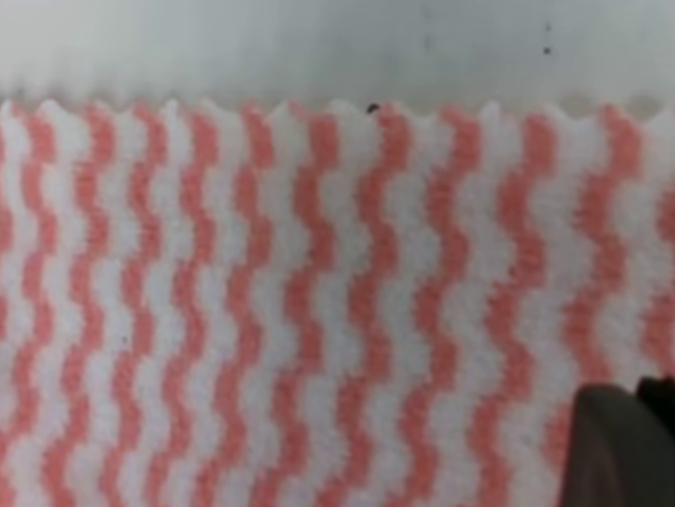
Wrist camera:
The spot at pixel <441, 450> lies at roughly 8 in from the camera.
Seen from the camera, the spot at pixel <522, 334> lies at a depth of 8 in.
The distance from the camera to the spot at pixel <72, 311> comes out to 9 in.
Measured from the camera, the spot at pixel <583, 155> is 8 in away.
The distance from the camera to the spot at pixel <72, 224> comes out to 9 in.
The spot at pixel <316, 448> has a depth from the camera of 8 in.
